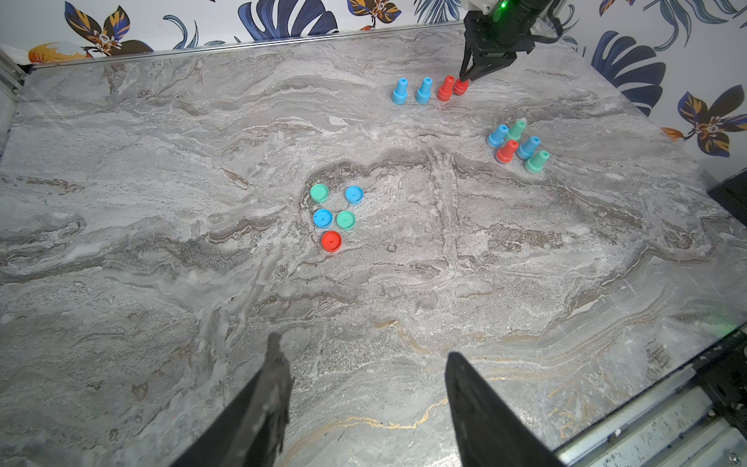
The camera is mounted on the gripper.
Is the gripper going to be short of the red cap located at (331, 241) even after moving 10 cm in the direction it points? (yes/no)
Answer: yes
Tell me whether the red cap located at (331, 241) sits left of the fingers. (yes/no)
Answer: yes
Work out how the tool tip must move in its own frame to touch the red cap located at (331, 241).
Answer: 4.8 cm left, 9.2 cm down, 23.6 cm forward
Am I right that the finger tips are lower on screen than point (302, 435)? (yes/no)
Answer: no
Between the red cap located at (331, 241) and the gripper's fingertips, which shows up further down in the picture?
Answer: the gripper's fingertips
